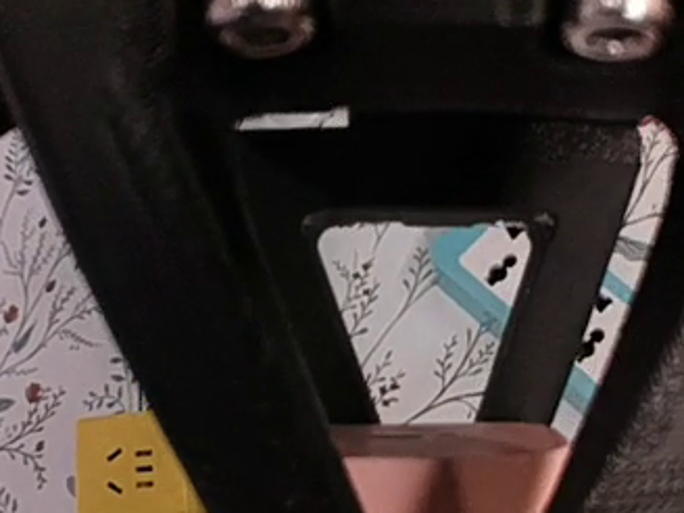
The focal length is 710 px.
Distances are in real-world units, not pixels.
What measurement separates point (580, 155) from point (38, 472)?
1.108ft

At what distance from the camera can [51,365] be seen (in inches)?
14.47

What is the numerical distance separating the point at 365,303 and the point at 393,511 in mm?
270

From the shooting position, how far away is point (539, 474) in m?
0.069

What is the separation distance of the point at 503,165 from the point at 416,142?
0.014m

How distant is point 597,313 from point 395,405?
99 millimetres

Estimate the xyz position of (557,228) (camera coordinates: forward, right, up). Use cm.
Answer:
(10.4, 3.2, 0.4)

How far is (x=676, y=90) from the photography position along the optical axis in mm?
46

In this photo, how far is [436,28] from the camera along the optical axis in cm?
4.2

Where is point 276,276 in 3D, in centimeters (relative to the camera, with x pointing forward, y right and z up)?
(10.5, -1.0, -0.3)

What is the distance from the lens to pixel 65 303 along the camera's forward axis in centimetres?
38.0

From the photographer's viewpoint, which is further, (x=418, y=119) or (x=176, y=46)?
(x=418, y=119)

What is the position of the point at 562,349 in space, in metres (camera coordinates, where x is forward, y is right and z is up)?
(0.103, 0.033, -0.014)

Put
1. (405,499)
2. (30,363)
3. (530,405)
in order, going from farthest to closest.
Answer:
(30,363), (530,405), (405,499)

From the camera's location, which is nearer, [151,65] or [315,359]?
[151,65]

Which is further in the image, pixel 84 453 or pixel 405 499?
pixel 84 453

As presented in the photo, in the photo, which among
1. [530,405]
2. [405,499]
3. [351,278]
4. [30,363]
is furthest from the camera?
[30,363]

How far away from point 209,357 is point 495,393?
0.068 metres

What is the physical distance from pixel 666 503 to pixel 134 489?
0.843ft

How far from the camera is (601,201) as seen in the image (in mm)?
103

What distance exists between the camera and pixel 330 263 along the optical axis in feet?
1.152

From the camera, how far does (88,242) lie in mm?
44

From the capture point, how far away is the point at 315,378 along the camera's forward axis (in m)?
0.102
